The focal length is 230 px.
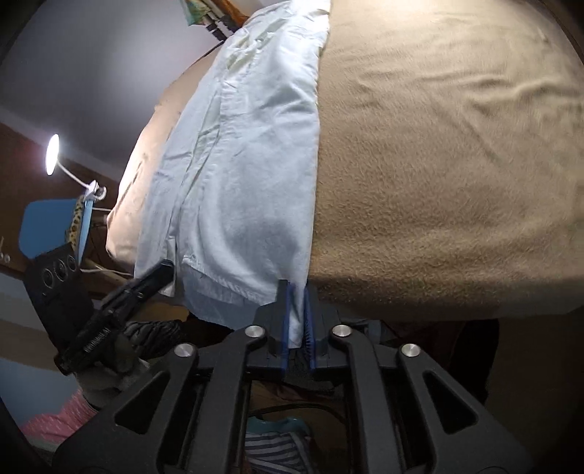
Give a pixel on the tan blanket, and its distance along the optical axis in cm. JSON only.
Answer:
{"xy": [438, 164], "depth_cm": 9.7}

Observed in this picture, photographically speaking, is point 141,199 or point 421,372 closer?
point 421,372

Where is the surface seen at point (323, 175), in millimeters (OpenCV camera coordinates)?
(19, -35, 141)

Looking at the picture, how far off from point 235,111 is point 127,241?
269 millimetres

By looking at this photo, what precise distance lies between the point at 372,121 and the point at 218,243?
5.31 inches

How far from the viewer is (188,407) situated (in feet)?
0.155

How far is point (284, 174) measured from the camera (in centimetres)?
14.0

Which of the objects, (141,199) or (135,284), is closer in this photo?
(135,284)

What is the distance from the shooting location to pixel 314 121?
14.7 centimetres

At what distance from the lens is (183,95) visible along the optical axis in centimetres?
38.3

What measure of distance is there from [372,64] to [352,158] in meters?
0.097

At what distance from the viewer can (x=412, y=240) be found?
0.102 m

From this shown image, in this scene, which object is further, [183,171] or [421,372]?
[183,171]

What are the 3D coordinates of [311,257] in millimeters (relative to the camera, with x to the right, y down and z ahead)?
(10, 16, 128)

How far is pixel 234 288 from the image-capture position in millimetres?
137

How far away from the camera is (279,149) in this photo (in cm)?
15.0

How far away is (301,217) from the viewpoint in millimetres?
124

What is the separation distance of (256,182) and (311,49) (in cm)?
17.5
